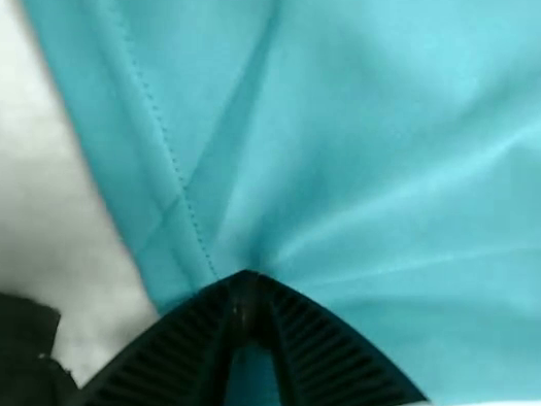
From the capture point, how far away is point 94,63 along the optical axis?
0.322 ft

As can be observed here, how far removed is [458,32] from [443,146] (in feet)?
0.089

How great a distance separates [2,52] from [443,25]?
0.095m

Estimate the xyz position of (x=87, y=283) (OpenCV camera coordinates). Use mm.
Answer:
(-46, 20, 118)

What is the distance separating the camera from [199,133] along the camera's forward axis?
0.354 ft

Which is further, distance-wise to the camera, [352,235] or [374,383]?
[352,235]

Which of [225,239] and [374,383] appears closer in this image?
[374,383]

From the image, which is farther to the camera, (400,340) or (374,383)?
(400,340)

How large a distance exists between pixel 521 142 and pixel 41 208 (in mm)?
120

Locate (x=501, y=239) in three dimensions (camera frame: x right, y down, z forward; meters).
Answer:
(0.065, 0.010, 0.131)

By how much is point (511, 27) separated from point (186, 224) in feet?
0.299

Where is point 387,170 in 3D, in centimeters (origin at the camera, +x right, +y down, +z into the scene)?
(3.0, -0.8, 11.8)

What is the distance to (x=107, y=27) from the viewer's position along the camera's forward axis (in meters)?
0.095

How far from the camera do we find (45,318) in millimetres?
118

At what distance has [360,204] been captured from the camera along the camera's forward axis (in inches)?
4.70

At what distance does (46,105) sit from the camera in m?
0.099

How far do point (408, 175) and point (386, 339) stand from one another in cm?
4.8

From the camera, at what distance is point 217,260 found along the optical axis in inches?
4.71

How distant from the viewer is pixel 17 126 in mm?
100

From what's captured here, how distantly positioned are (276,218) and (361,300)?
36mm

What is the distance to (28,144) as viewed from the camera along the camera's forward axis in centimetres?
10.2
